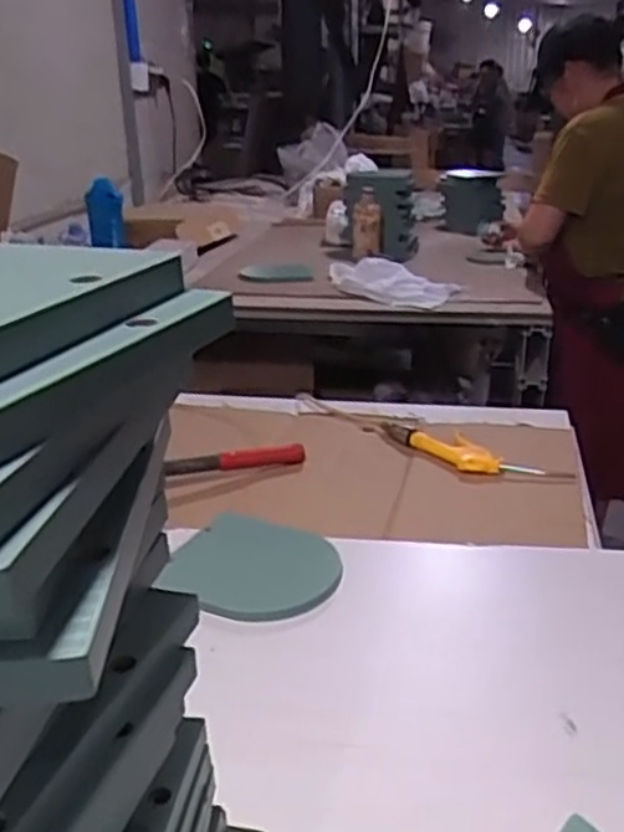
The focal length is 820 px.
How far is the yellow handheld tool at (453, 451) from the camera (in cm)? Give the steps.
Opposite edges: (378, 425), (548, 474)
True size across the view ≈ 24.0 cm
Size in the image = sqrt((548 - 378)^2 + (474 - 425)^2) = 177 px
Depth = focal length * true size / size in the image = 820 * 24.0 / 177 = 111.2 cm
